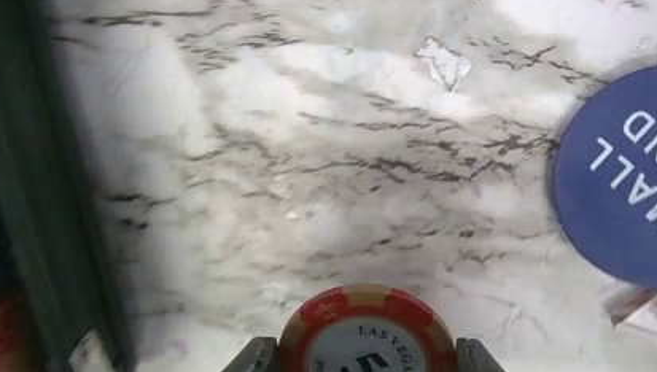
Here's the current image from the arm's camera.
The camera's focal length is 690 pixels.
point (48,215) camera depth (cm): 14.5
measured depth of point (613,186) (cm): 14.4
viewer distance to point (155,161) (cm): 16.8
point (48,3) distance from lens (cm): 16.2
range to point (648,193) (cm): 14.2
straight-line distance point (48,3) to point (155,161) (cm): 4.0
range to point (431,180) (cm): 15.8
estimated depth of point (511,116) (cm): 15.0
